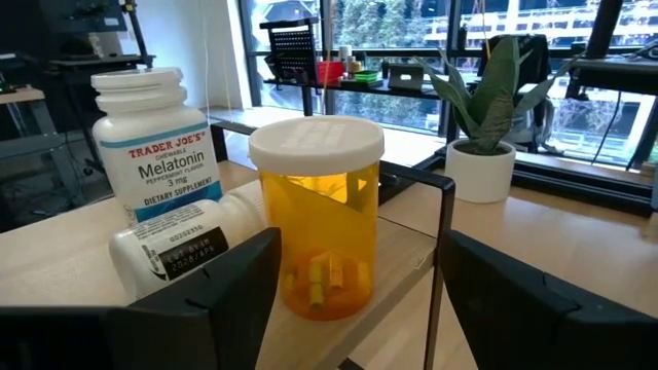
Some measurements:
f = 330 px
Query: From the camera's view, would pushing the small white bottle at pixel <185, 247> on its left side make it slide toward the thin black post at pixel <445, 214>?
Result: yes
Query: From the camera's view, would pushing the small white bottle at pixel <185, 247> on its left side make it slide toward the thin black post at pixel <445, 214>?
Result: yes
